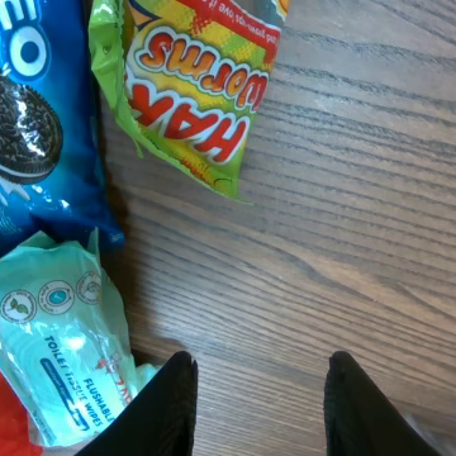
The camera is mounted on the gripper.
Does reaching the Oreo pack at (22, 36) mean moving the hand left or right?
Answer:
From what I can see, left.
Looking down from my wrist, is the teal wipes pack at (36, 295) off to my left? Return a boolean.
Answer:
true
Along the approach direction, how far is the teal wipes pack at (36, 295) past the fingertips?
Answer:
Roughly 7.0 cm.
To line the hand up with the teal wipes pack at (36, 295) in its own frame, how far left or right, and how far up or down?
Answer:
It's 9.1 cm left and 2.8 cm down in the gripper's frame.
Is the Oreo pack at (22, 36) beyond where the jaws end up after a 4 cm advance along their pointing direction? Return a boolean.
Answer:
true
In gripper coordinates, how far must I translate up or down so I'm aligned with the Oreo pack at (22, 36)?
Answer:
The TCP, moving up or down in the tool frame to center on the Oreo pack at (22, 36), needs to go 7.0 cm up.
